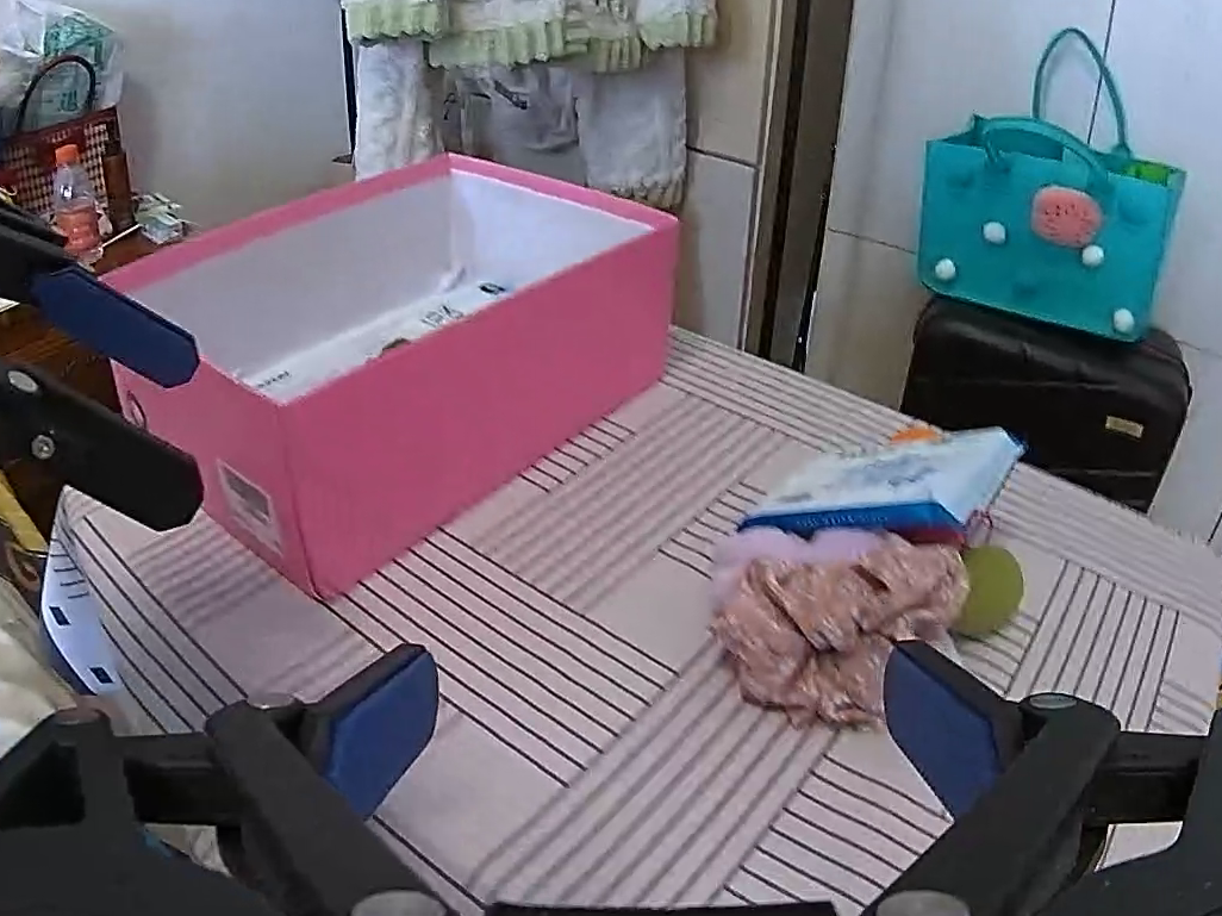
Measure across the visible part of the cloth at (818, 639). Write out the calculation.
Actual span ≈ 9.3 cm
Endpoints: (726, 656), (955, 616)
Span in pixels = √((955 - 726)² + (656 - 616)²) = 232 px
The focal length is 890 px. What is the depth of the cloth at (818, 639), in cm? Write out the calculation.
Depth = focal length × actual span / span in pixels = 890 × 9.3 / 232 = 35.7 cm
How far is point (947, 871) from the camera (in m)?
0.06
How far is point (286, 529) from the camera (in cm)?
36.5
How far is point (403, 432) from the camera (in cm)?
38.6
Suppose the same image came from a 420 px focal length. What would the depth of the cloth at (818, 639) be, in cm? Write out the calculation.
Depth = focal length × actual span / span in pixels = 420 × 9.3 / 232 = 16.8 cm
